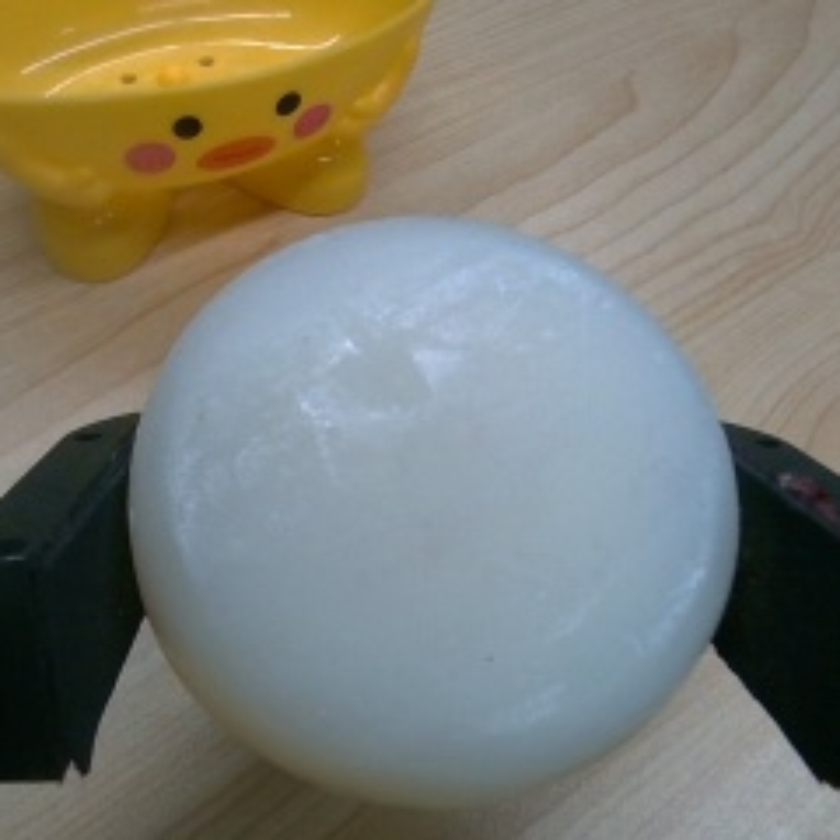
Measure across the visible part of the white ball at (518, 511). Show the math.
Real span ≈ 5.7 cm
Edge pixels: (131, 511), (736, 511)
Span in the image = 736 - 131 = 605 px
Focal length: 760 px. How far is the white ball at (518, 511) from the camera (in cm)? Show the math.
Depth = focal length * real span / span in the image = 760 * 5.7 / 605 = 7.2 cm
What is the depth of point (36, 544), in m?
0.066
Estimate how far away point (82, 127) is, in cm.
14.1
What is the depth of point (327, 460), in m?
0.066
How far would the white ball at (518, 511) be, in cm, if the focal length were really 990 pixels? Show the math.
Depth = focal length * real span / span in the image = 990 * 5.7 / 605 = 9.3 cm
